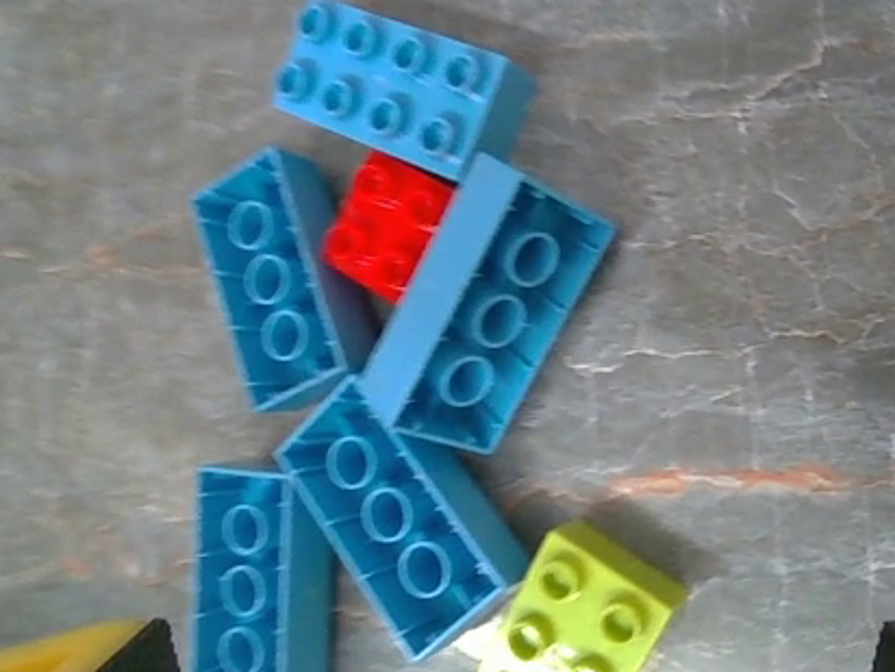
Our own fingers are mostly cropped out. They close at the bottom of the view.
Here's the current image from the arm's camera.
**Question:** What move do the gripper fingers need, in their own frame, to reach the light blue lego at (x=420, y=96)?
A) right 2.5 centimeters, then up 3.5 centimeters, then forward 14.7 centimeters
B) left 2.5 centimeters, then up 3.5 centimeters, then forward 14.7 centimeters
C) right 2.5 centimeters, then down 3.5 centimeters, then forward 14.7 centimeters
D) left 2.5 centimeters, then down 3.5 centimeters, then forward 14.7 centimeters
**Answer:** B

**Question:** What move do the gripper fingers need, in their own frame, to reach the red lego at (x=392, y=212)?
A) right 3.2 centimeters, then up 0.9 centimeters, then forward 13.6 centimeters
B) left 3.2 centimeters, then up 0.9 centimeters, then forward 13.6 centimeters
**Answer:** B

**Question:** Would a move to the left bring the gripper in line with the yellow-green lego at (x=589, y=614)?
A) Yes
B) No
**Answer:** B

**Question:** By how much should the gripper move forward to bring its tips level with the yellow-green lego at (x=589, y=614)?
A) 1.6 centimeters
B) 2.6 centimeters
C) 4.4 centimeters
D) 7.2 centimeters
**Answer:** D

